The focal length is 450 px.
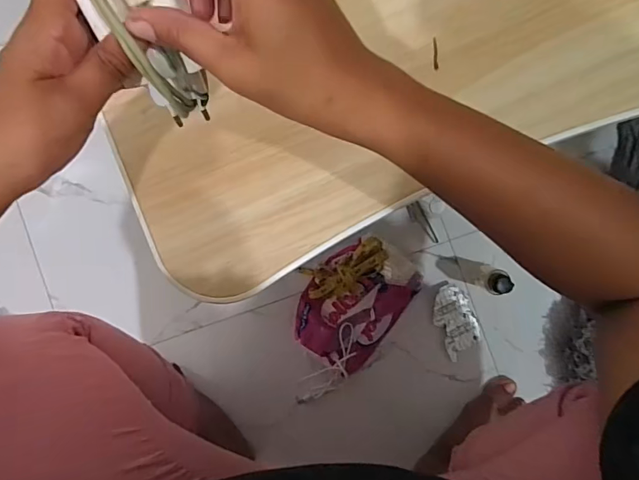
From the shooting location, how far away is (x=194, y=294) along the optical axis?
405mm

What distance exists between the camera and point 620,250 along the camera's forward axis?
26.4cm

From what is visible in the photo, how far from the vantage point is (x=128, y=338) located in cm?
40.3

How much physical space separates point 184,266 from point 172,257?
14 millimetres

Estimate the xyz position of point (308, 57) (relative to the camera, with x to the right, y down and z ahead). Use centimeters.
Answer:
(-0.5, -8.3, 20.6)

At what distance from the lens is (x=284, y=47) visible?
0.202 m

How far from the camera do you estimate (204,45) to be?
0.210 metres

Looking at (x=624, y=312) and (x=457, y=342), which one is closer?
(x=624, y=312)

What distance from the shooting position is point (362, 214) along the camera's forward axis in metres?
0.387

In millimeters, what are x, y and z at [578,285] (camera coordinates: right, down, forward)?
(163, 28, 282)

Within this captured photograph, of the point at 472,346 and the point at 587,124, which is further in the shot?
the point at 472,346

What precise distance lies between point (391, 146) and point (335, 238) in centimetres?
15.7

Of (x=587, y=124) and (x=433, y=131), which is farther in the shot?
(x=587, y=124)

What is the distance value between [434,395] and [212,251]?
15.20 inches

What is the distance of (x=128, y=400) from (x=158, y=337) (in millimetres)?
352

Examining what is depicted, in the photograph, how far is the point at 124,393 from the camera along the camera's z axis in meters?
0.336

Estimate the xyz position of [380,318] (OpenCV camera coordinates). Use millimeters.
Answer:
(85, 109, 624)

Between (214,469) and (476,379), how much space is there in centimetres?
37.4

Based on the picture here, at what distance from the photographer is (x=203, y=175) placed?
399 mm

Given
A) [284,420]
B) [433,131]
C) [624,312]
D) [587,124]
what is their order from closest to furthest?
[433,131], [624,312], [587,124], [284,420]

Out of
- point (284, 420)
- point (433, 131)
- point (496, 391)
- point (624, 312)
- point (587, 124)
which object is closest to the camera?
point (433, 131)

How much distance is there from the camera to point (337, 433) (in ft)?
2.100

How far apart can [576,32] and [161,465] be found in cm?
46.6
